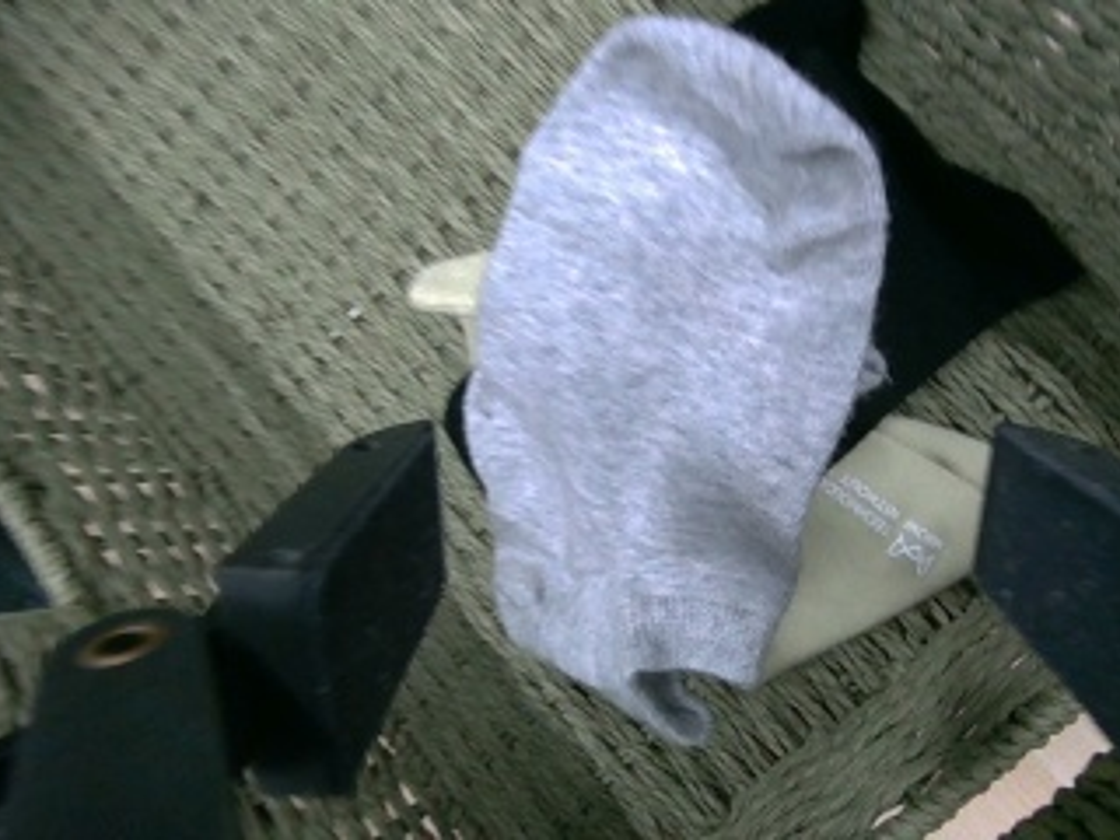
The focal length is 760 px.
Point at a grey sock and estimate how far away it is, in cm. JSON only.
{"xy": [677, 306], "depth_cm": 13.8}
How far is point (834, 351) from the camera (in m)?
0.128
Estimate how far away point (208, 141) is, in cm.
25.4
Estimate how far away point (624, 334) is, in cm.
14.2
